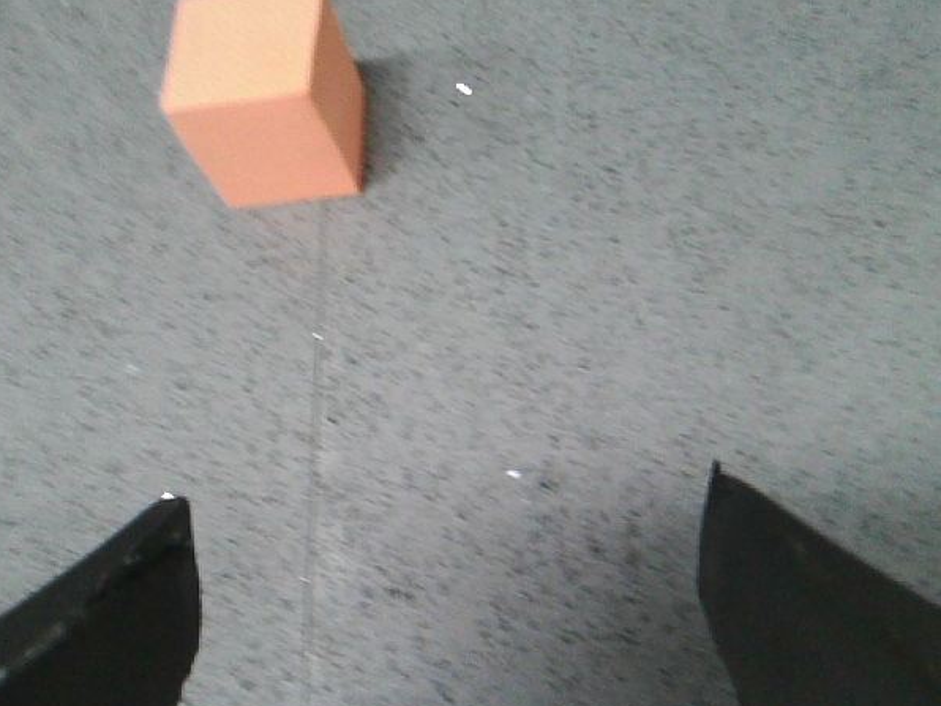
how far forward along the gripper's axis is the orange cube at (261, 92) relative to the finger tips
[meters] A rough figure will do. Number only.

0.21

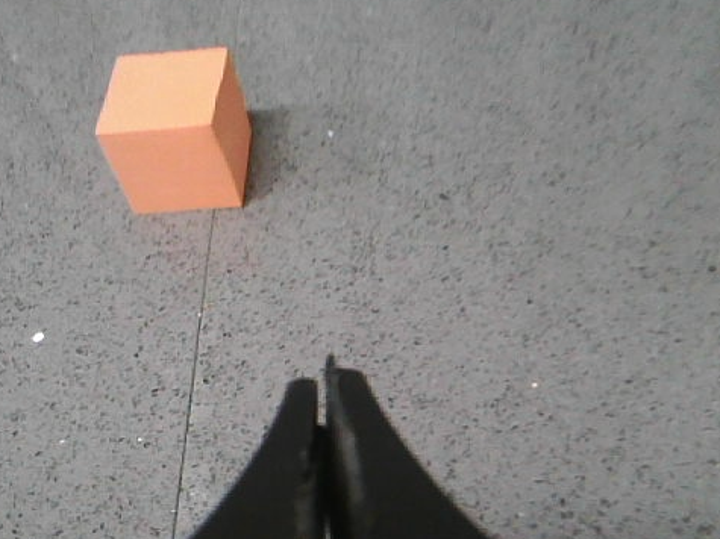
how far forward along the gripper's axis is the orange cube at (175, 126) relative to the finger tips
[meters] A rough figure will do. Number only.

0.26

